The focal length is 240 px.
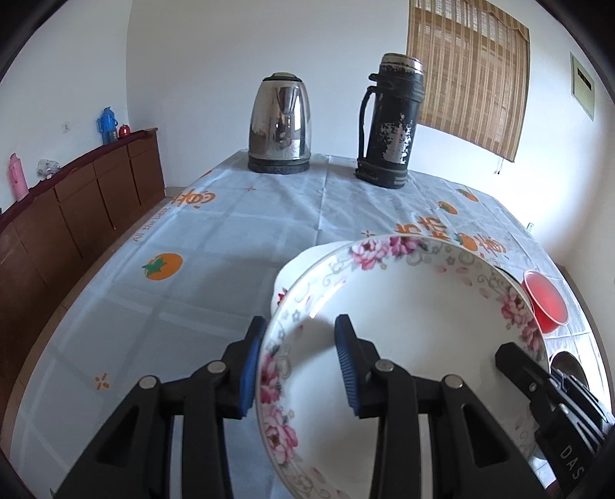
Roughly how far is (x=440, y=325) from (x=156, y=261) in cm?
32.0

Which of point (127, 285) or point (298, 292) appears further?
point (127, 285)

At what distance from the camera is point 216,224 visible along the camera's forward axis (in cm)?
34.2

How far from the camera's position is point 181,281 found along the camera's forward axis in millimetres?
249

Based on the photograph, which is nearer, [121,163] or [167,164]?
[121,163]

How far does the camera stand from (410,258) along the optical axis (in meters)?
0.152

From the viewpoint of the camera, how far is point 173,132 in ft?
5.708

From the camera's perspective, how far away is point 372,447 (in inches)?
3.47

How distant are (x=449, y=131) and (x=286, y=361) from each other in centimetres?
205.8

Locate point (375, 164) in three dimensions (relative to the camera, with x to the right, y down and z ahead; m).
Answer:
(0.176, -0.230, 0.500)

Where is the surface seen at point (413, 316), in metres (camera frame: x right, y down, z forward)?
(0.075, 0.036, 0.142)

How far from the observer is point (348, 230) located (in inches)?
13.89

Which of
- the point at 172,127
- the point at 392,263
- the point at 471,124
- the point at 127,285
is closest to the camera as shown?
the point at 392,263

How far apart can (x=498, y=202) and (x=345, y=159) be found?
23.95 inches

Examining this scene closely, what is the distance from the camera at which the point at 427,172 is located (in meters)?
1.626

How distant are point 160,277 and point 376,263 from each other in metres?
0.243

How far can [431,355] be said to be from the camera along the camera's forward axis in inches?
5.00

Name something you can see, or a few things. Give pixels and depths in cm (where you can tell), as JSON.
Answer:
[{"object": "brown sideboard", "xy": [69, 207]}, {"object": "black thermos", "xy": [391, 123], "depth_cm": 42.1}, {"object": "steel kettle", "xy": [278, 125], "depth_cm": 46.9}, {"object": "red plastic bowl", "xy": [545, 299]}, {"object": "cloth-covered table", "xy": [230, 238], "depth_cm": 31.7}]
